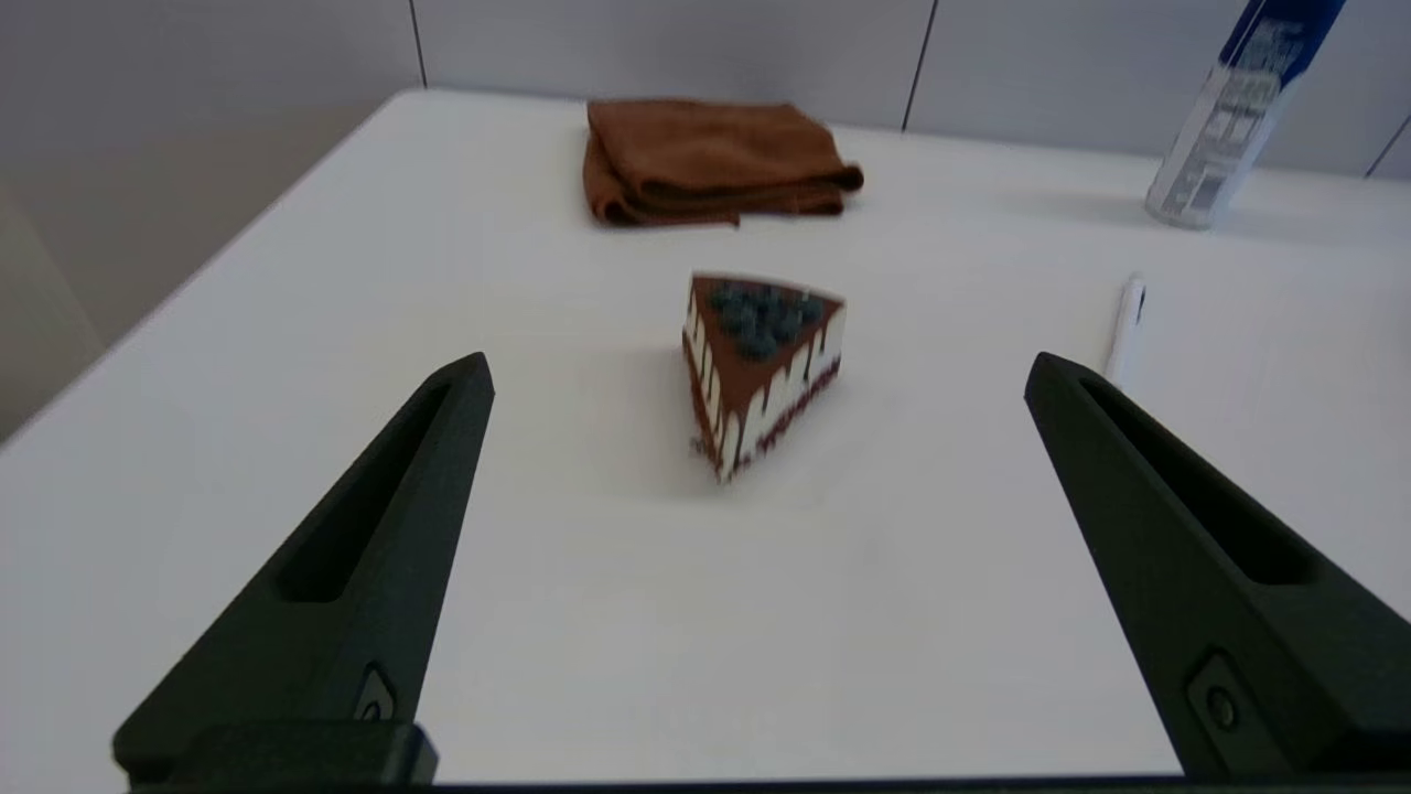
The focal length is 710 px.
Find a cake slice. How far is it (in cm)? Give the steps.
Location: (762, 334)
Opposite edges: (749, 464), (767, 283)
Size in the image = sqrt((767 - 749)**2 + (464 - 283)**2) = 182 px
Physical size ~ 7.6 cm
Distance from the camera = focal length * physical size / size in the image = 710 * 7.6 / 182 = 29.6 cm
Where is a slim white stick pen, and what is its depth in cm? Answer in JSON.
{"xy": [1133, 296], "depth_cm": 41.4}
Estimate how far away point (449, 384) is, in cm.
10.8
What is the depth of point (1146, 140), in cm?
59.9
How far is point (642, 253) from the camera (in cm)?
41.2
